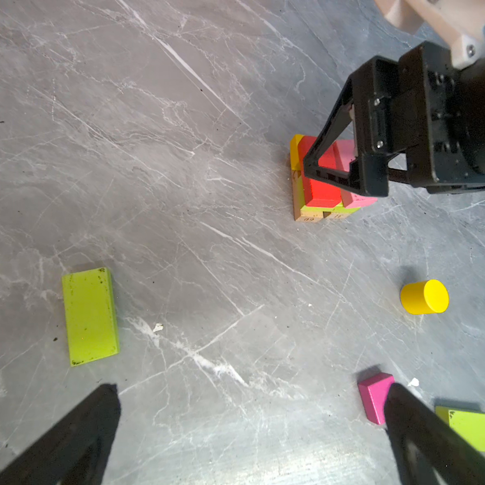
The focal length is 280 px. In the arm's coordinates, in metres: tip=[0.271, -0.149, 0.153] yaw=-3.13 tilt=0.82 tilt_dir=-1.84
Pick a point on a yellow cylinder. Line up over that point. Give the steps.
Yellow cylinder: pixel (424, 296)
Spot straight below the gripper: (200, 365)
Gap right in the picture: about 0.206 m
Gap up in the picture: about 0.052 m
Picture right, in the arm's axes = (cos(yaw), sin(yaw)) = (cos(-3.13), sin(-3.13)) = (-1.000, -0.012)
Picture up, in the arm's axes = (-sin(yaw), cos(yaw)) = (0.012, -1.000)
Move = gap right * picture right + gap up * picture up = 0.206 * (-1.000, -0.012) + 0.052 * (0.012, -1.000) = (-0.205, -0.054) m
Target = tip + move = (0.271, -0.149) + (-0.205, -0.054) = (0.066, -0.203) m
Length of the move = sqrt((-0.205)^2 + (-0.054)^2) = 0.212 m
Lined up before the move (within 0.02 m)? 0.212 >= 0.02, so no
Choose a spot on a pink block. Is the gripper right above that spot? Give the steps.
Pink block: pixel (375, 387)
Spot straight below the gripper: (200, 365)
Gap right in the picture: about 0.152 m
Gap up in the picture: about -0.022 m
Picture right, in the arm's axes = (cos(yaw), sin(yaw)) = (cos(-3.13), sin(-3.13)) = (-1.000, -0.012)
Picture up, in the arm's axes = (-sin(yaw), cos(yaw)) = (0.012, -1.000)
Move = gap right * picture right + gap up * picture up = 0.152 * (-1.000, -0.012) + (-0.022) * (0.012, -1.000) = (-0.152, 0.020) m
Target = tip + move = (0.271, -0.149) + (-0.152, 0.020) = (0.119, -0.129) m
Length of the move = sqrt((-0.152)^2 + 0.020^2) = 0.153 m
Lined up (within 0.02 m)? 0.153 >= 0.02, so no
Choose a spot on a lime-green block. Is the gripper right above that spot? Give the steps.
Lime-green block: pixel (93, 338)
Spot straight below the gripper: (200, 365)
Gap right in the picture: about -0.077 m
Gap up in the picture: about 0.020 m
Picture right, in the arm's axes = (cos(yaw), sin(yaw)) = (cos(-3.13), sin(-3.13)) = (-1.000, -0.012)
Picture up, in the arm's axes = (-sin(yaw), cos(yaw)) = (0.012, -1.000)
Move = gap right * picture right + gap up * picture up = -0.077 * (-1.000, -0.012) + 0.020 * (0.012, -1.000) = (0.077, -0.019) m
Target = tip + move = (0.271, -0.149) + (0.077, -0.019) = (0.348, -0.168) m
Length of the move = sqrt(0.077^2 + (-0.019)^2) = 0.079 m
Lined up (within 0.02 m)? 0.079 >= 0.02, so no
